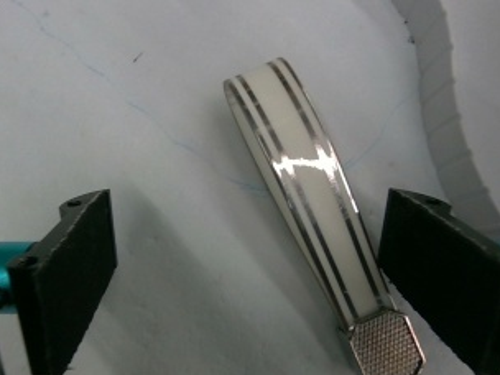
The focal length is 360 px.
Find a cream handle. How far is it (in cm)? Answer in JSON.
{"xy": [306, 198], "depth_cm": 8.9}
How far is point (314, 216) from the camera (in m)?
0.09
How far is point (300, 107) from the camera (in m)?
0.09
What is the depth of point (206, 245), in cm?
10.5
